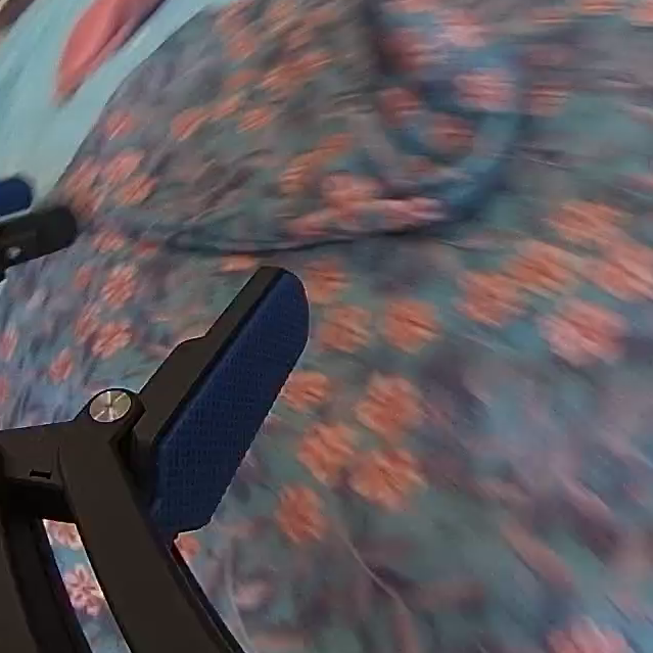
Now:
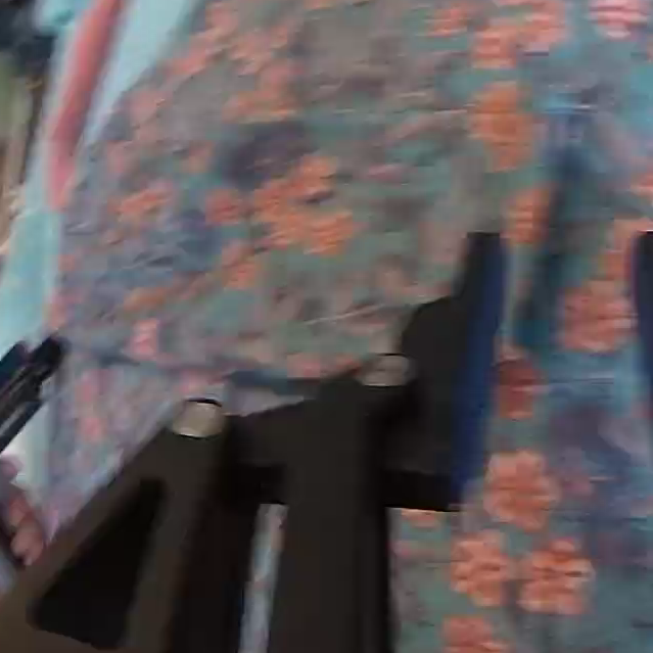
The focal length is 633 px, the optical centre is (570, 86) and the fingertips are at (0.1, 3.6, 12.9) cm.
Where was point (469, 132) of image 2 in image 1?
out of view
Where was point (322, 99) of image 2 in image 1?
[610, 91]
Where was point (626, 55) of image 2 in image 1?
out of view
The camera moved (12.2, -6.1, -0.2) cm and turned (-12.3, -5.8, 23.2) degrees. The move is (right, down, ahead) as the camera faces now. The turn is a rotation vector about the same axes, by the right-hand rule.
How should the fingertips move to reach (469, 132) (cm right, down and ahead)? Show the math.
In image 1: out of view, so can't triangulate
Estimated depth ≈ 18.5 cm
Right of the camera = (x - centre x) × depth / focal length = (469 - 570) × 18.5 / 633 = -3.0 cm
Down from the camera = (y - centre y) × depth / focal length = (132 - 86) × 18.5 / 633 = 1.3 cm
From the fingertips = (right, down, depth) - fingertips = (-3.0, 1.3, 18.5) - (0.1, 3.6, 12.9) = (-3.1, -2.3, 5.6) cm
Between the fingers? no
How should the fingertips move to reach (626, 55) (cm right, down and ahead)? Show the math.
In image 1: out of view, so can't triangulate
Estimated depth ≈ 17.3 cm
Right of the camera = (x - centre x) × depth / focal length = (626 - 570) × 17.3 / 633 = 1.5 cm
Down from the camera = (y - centre y) × depth / focal length = (55 - 86) × 17.3 / 633 = -0.8 cm
From the fingertips = (right, down, depth) - fingertips = (1.5, -0.8, 17.3) - (0.1, 3.6, 12.9) = (1.4, -4.4, 4.4) cm
Between the fingers? no
